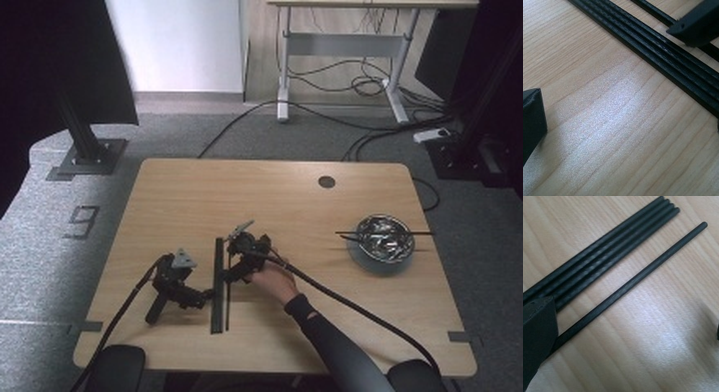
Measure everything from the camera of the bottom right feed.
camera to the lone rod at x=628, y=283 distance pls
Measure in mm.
105
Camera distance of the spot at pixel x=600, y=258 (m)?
0.107
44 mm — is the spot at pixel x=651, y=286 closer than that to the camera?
No
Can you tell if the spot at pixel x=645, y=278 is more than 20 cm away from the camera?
No
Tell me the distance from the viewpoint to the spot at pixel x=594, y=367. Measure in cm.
9.2
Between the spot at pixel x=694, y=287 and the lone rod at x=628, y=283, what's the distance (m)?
0.040
